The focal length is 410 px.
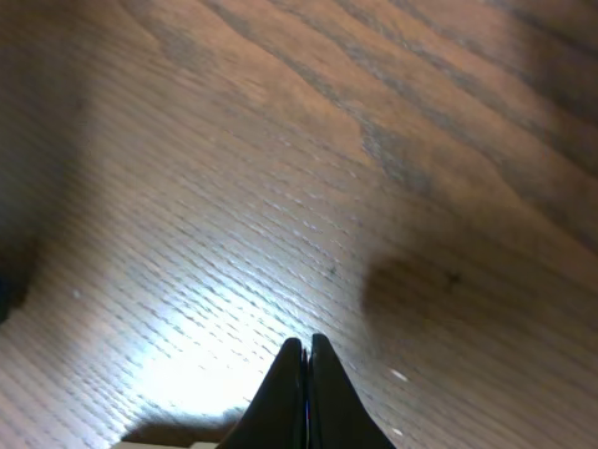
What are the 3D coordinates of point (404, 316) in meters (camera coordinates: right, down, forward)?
(0.033, 0.029, 0.128)

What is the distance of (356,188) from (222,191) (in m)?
0.05

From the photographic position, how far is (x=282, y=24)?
0.14 metres

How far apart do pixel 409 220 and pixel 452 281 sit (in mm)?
23

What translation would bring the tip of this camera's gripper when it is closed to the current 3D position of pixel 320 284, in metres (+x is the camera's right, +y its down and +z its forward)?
(0.007, -0.015, 0.038)

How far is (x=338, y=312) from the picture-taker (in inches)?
5.17

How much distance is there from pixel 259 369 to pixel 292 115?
0.09 m

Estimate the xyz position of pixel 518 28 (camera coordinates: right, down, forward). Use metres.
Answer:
(0.068, -0.061, 0.123)

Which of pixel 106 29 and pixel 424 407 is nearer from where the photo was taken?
pixel 424 407

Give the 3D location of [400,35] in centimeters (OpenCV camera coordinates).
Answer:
(3.3, -6.1, 13.0)

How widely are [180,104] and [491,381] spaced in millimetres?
137

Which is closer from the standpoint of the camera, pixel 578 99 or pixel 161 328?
pixel 578 99

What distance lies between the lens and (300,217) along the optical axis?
0.13 metres

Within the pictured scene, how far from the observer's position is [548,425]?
119 mm

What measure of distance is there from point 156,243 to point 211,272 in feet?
0.07

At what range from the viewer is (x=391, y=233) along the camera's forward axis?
0.423ft

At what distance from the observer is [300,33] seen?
13.6cm

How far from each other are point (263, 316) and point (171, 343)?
0.116ft

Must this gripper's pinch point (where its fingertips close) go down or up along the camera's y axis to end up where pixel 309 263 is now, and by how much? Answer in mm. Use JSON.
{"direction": "up", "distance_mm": 22}

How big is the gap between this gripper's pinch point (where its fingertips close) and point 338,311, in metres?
0.04

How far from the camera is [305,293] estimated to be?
0.438 ft

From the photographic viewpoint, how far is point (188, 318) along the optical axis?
0.461ft

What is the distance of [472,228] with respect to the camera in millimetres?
125

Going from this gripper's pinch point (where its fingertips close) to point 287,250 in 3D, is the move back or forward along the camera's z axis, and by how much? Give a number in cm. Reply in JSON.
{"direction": "forward", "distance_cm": 4.0}
